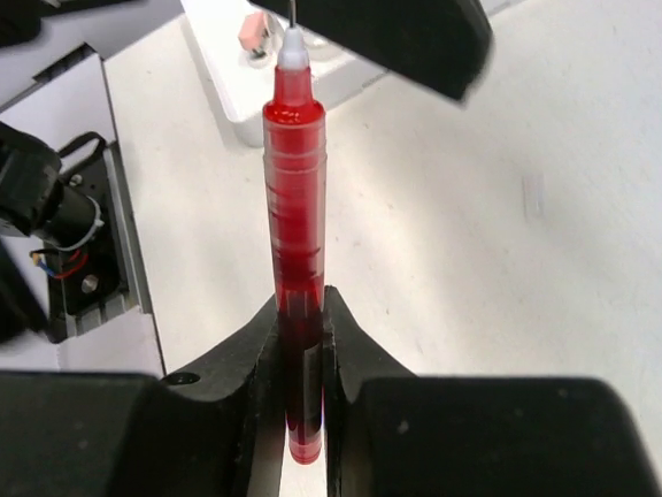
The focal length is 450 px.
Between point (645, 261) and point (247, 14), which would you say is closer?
point (645, 261)

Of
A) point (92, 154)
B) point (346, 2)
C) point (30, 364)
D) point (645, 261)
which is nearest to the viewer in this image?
point (346, 2)

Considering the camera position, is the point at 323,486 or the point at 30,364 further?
the point at 30,364

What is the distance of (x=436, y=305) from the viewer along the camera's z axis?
0.351 meters

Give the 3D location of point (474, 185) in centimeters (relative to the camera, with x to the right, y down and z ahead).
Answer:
(12.1, -5.3, 38.1)

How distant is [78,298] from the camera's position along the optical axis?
0.460 metres

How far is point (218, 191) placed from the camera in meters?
0.467

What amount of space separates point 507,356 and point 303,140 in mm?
303

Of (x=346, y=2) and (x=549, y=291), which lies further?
(x=549, y=291)

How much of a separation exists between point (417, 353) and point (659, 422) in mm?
155

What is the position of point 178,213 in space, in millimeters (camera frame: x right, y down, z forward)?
(-160, -37, 472)

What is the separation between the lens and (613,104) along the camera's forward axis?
371 millimetres

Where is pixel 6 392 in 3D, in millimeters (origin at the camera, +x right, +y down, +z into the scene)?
(-24, 11, 33)

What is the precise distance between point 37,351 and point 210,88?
34.8 centimetres

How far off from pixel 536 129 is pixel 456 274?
14.7 cm

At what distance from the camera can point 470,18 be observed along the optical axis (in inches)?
3.36

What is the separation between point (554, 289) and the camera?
32.9 centimetres

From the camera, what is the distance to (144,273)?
456 mm

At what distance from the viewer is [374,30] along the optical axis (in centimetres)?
10.0

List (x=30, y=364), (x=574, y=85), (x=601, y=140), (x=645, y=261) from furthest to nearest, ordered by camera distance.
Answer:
(x=30, y=364), (x=574, y=85), (x=601, y=140), (x=645, y=261)

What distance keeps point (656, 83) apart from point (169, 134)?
0.485 metres

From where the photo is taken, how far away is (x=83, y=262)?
1.544ft

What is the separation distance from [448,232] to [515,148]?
9.5 centimetres
